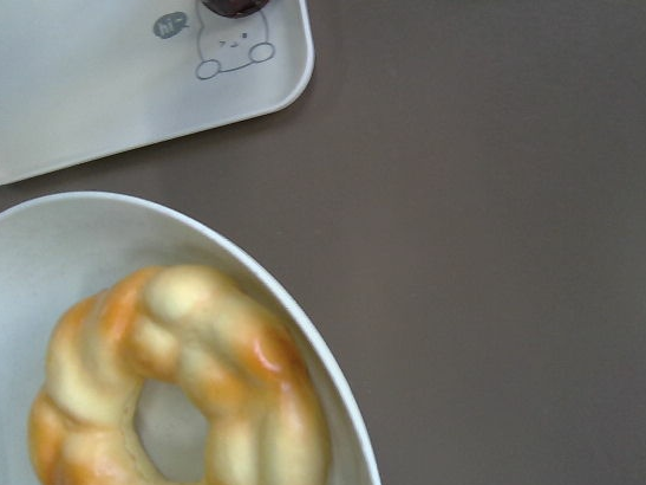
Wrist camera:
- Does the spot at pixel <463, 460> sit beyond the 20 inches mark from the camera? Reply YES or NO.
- NO
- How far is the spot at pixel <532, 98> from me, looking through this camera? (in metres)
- Roughly 0.297 metres.
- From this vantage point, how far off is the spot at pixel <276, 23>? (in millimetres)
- Around 351 millimetres.
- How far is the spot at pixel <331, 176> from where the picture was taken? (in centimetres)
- About 34.3 centimetres from the camera.
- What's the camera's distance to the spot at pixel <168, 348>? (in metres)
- Roughly 0.171 metres from the viewpoint.
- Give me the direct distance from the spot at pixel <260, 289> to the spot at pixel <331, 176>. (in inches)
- I'd say 7.3 inches.
